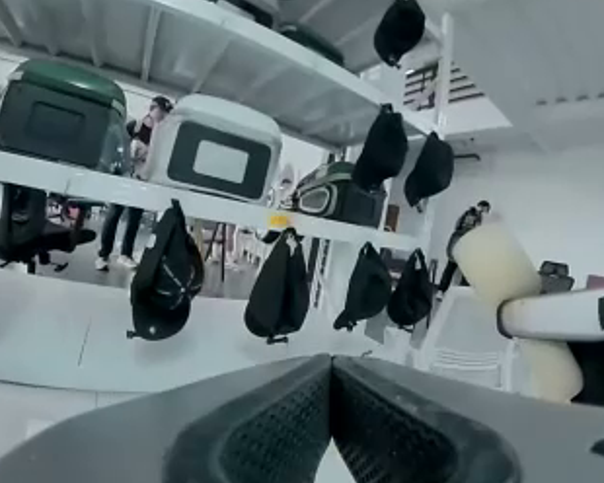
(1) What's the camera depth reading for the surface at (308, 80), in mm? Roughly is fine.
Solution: About 792 mm from the camera.
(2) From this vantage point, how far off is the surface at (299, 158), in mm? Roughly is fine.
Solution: Close to 3602 mm.
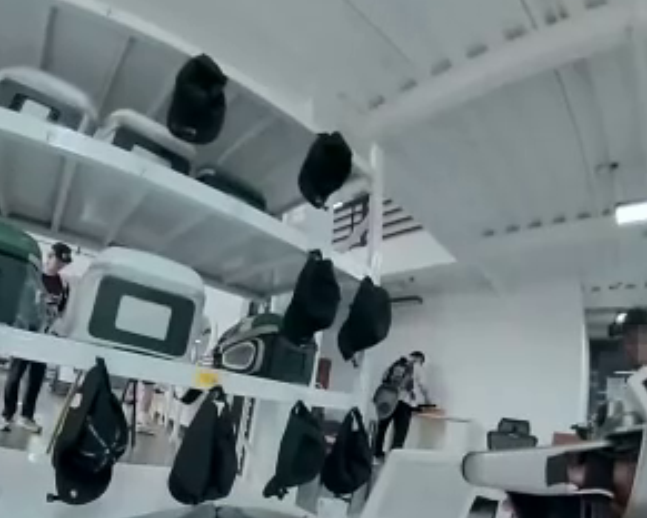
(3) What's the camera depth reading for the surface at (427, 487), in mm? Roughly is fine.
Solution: About 1039 mm from the camera.
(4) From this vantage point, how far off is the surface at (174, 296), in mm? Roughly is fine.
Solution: Close to 720 mm.
